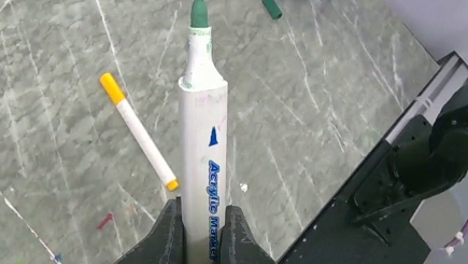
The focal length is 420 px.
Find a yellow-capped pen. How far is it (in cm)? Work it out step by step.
Location: (108, 82)
Edge pixels: (104, 75), (174, 188)
Span in the image = sqrt((174 - 104)^2 + (188 - 75)^2) = 133 px
Real span ≈ 12.2 cm
Depth = focal length * real span / span in the image = 420 * 12.2 / 133 = 38.5 cm
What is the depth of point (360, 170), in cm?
48.8
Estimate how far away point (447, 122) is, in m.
0.410
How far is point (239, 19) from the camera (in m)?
0.496
